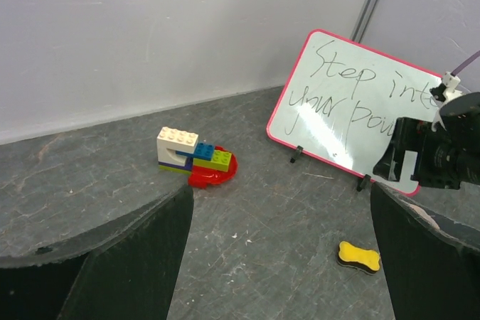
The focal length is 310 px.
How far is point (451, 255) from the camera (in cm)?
7.7
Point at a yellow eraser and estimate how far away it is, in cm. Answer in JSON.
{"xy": [355, 257], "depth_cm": 51.5}
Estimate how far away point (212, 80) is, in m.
0.750
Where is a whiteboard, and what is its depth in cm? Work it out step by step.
Location: (353, 89)
Edge pixels: (338, 167), (382, 53)
Apparent size = sqrt((382 - 338)^2 + (167 - 53)^2) = 122 px
Actual size ≈ 27.7 cm
Depth = focal length * actual size / apparent size = 310 * 27.7 / 122 = 70.4 cm
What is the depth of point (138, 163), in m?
0.570
